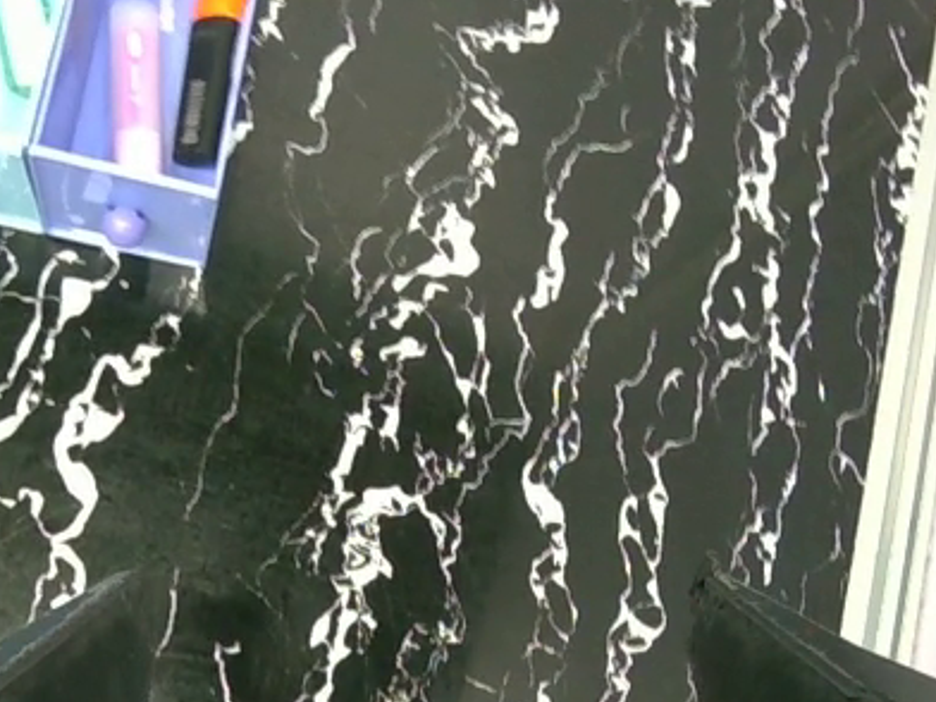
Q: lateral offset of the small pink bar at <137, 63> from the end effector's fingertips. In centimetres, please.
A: 13.4 to the left
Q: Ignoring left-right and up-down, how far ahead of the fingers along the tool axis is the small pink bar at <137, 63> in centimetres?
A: 35.1
